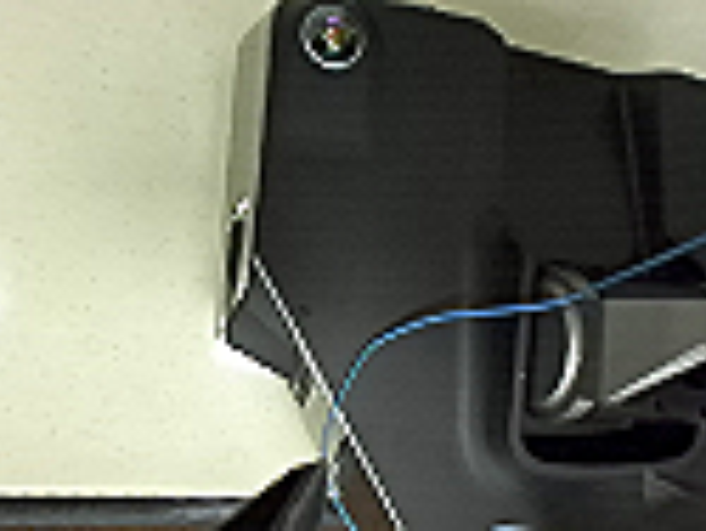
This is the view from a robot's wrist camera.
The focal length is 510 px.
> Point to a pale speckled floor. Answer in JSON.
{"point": [64, 211]}
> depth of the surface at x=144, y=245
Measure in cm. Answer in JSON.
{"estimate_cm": 71.9}
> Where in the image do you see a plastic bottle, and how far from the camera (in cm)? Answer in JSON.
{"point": null, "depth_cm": null}
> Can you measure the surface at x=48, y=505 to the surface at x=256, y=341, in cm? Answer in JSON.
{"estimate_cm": 44.0}
